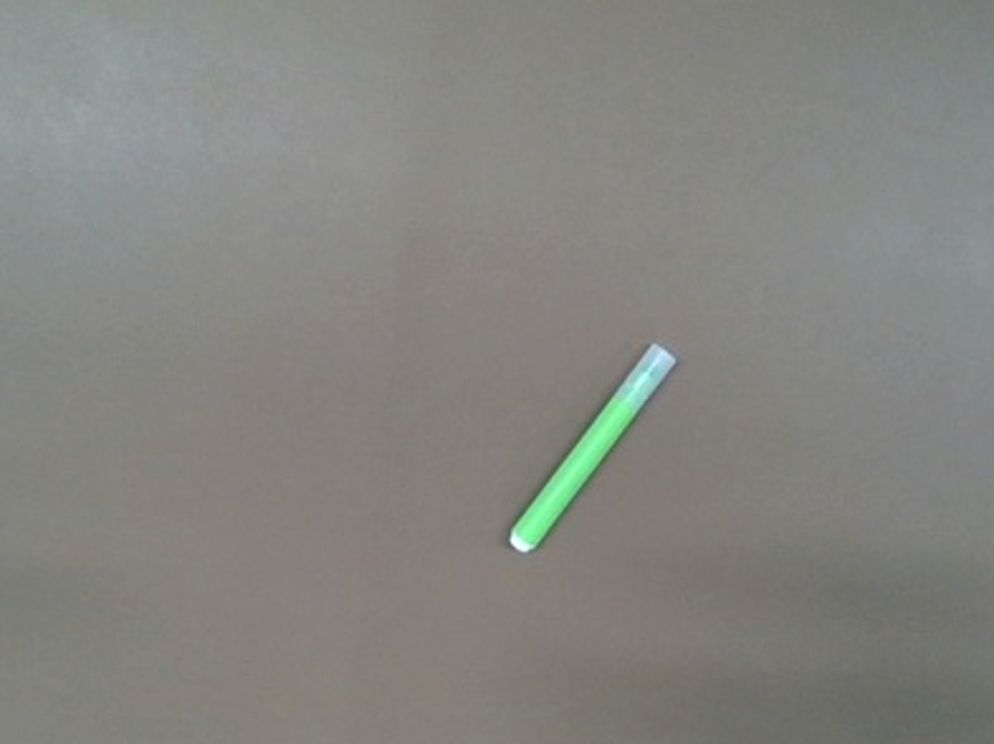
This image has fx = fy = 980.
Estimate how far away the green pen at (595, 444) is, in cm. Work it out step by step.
Physical span ≈ 13.3 cm
Endpoints: (517, 548), (666, 350)
Span in pixels = √((666 − 517)² + (548 − 350)²) = 248 px
Distance from the camera = focal length × physical span / span in pixels = 980 × 13.3 / 248 = 52.6 cm
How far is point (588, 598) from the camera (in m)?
0.545
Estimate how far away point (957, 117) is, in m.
0.496
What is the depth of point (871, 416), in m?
0.521
